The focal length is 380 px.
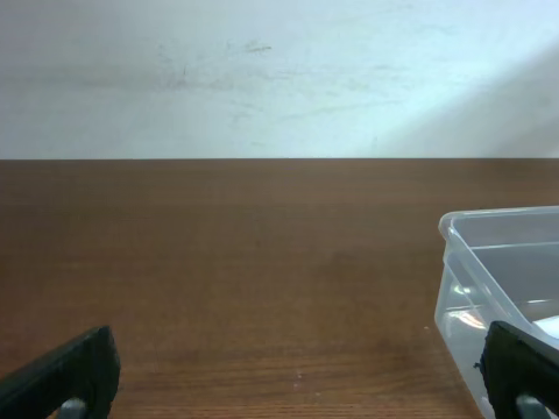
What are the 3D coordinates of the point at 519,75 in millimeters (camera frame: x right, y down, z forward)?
(368, -206, 552)

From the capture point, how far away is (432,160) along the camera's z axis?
614mm

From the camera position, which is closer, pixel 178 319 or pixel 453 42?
pixel 178 319

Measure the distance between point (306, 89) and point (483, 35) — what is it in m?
0.27

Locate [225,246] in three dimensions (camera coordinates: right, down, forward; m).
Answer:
(-0.059, 0.040, 0.423)

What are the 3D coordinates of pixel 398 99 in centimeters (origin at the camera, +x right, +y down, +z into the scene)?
(18.7, -17.2, 58.0)

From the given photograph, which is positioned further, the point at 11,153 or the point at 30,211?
the point at 11,153

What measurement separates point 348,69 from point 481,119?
0.23 metres

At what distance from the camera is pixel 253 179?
1.850ft

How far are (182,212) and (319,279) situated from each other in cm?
21.2

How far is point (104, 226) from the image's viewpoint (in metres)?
0.47

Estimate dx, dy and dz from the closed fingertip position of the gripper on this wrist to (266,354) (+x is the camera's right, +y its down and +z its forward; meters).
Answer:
(-0.016, 0.080, 0.202)

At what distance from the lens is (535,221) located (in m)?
0.31

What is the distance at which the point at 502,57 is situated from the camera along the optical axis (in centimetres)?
54.2

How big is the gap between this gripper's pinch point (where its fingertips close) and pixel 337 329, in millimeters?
234

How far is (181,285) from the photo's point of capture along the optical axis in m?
0.37

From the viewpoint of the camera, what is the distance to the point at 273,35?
21.49 inches

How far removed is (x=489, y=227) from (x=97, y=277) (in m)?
0.37

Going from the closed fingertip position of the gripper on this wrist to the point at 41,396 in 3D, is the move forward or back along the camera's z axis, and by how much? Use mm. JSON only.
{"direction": "back", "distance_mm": 23}

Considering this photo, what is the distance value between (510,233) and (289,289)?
0.20m

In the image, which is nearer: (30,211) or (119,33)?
(30,211)

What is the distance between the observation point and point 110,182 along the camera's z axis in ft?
1.88

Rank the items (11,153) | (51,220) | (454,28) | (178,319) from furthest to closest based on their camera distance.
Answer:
(11,153)
(454,28)
(51,220)
(178,319)

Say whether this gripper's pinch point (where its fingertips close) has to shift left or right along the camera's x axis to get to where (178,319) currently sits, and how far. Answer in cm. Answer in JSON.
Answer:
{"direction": "left", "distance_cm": 9.2}

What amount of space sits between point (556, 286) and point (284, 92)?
1.428 ft

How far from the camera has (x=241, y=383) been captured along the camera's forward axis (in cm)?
27.6

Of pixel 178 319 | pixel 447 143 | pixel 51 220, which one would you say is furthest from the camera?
pixel 447 143
